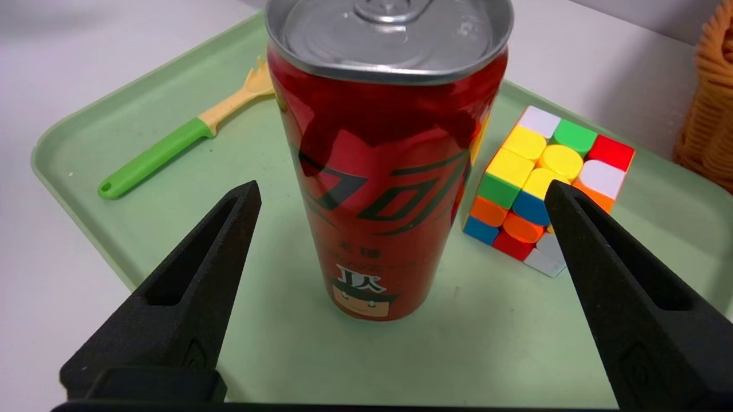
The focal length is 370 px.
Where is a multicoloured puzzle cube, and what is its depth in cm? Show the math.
Position in the image: (553, 150)
Edges: (514, 257), (580, 125)
Size in pixels = √((580 - 514)² + (257 - 125)²) = 148 px
Real size ≈ 7.6 cm
Depth = focal length × real size / size in pixels = 370 × 7.6 / 148 = 19.0 cm
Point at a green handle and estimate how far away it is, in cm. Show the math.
Position in the image: (146, 163)
Edges: (98, 194), (207, 125)
Size in pixels = √((207 - 98)² + (194 - 125)²) = 129 px
Real size ≈ 7.7 cm
Depth = focal length × real size / size in pixels = 370 × 7.7 / 129 = 22.1 cm
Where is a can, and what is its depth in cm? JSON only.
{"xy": [387, 66], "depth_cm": 6.8}
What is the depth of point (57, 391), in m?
0.175
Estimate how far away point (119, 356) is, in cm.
6.2
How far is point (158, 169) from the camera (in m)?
0.244
